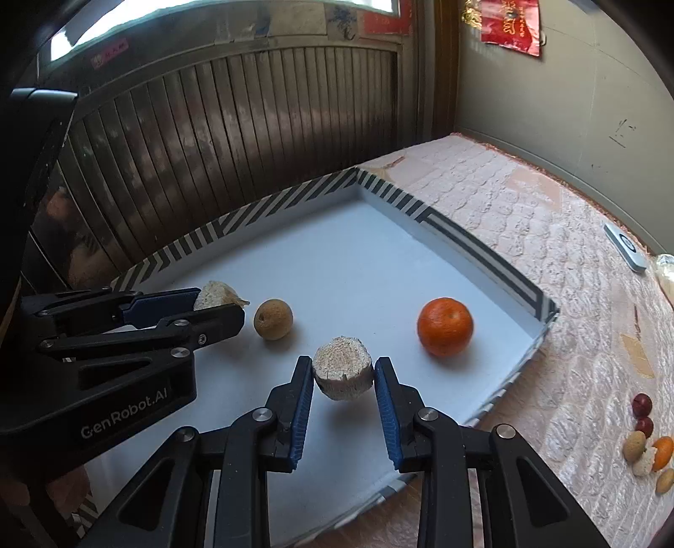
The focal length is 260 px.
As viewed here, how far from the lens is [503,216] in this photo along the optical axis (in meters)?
0.245

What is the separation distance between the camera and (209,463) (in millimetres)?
62

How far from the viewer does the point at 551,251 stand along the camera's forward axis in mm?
206

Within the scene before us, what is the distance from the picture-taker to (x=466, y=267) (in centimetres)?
18.0

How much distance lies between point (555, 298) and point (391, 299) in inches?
6.02

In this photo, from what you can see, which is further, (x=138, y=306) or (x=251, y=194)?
(x=251, y=194)

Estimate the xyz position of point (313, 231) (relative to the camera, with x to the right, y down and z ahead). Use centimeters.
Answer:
(-2.3, -6.3, 23.1)

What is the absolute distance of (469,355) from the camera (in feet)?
0.480

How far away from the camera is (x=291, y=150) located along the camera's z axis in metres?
0.375

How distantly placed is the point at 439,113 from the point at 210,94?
0.575 metres

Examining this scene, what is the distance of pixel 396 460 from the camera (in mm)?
67

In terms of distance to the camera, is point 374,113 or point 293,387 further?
point 374,113

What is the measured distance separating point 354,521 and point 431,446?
0.075 meters

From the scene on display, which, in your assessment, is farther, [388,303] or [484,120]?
[484,120]

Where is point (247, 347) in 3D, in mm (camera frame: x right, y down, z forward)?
(-60, 31, 160)

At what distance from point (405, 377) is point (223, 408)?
0.360ft

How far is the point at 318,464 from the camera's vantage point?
115 mm

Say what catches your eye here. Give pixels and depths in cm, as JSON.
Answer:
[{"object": "orange", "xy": [445, 327], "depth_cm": 13.1}, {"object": "bed", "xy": [527, 219], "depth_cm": 24.2}]
